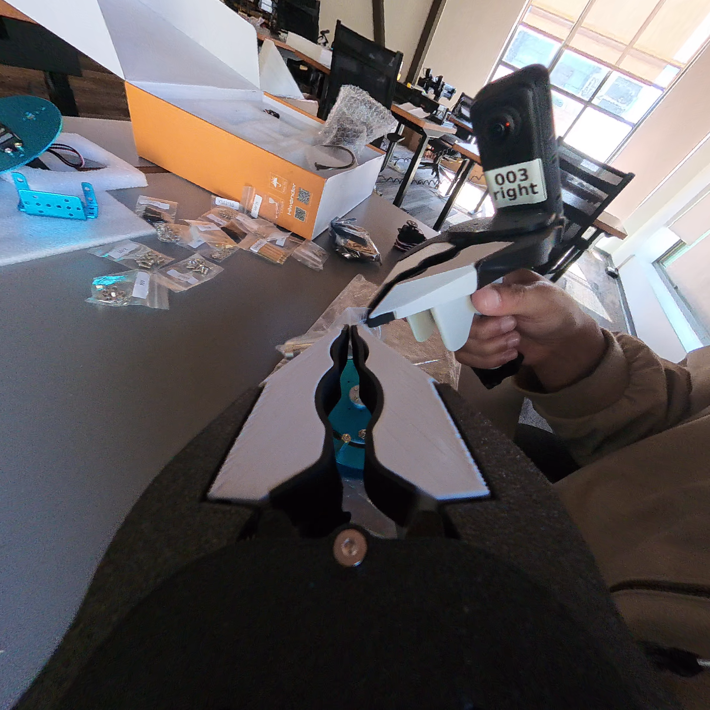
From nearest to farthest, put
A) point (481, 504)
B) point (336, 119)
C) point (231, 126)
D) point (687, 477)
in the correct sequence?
1. point (481, 504)
2. point (687, 477)
3. point (231, 126)
4. point (336, 119)

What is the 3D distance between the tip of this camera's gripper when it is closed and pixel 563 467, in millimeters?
439

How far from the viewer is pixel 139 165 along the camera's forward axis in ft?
1.387

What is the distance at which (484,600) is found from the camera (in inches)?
1.79

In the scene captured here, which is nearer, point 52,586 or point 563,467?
point 52,586

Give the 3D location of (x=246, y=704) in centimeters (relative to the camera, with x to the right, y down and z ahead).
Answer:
(-1.3, 4.3, 3.7)

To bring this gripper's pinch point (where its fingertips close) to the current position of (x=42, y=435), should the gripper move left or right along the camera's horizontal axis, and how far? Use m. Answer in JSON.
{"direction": "left", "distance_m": 0.188}

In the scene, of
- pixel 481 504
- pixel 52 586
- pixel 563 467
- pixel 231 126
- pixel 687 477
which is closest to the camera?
pixel 481 504

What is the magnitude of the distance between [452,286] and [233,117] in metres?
0.594

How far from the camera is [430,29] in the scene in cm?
478.7

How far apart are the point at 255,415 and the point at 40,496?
0.173 metres

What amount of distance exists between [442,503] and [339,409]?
0.174 metres

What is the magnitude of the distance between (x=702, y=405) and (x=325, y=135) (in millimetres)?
656

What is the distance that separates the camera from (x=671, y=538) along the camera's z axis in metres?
0.219

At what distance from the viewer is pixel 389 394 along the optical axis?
0.302 feet

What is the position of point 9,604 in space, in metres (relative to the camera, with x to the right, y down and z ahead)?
(-0.156, 0.113, 0.134)

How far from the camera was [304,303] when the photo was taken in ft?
1.129

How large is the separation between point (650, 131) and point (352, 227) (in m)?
6.255

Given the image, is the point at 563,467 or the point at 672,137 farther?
the point at 672,137

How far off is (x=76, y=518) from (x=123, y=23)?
29.28 inches

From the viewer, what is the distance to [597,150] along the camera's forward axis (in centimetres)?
457.2

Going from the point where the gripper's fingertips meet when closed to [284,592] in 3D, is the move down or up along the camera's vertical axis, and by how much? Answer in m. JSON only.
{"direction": "down", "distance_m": 0.051}

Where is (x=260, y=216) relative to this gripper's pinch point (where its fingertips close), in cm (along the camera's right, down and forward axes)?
(-13.7, -18.6, 27.9)

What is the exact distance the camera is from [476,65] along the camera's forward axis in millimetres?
4738

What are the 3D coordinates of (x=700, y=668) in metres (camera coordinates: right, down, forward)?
(0.189, 0.172, 0.163)

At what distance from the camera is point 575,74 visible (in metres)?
4.348

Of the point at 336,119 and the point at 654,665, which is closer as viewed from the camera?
the point at 654,665
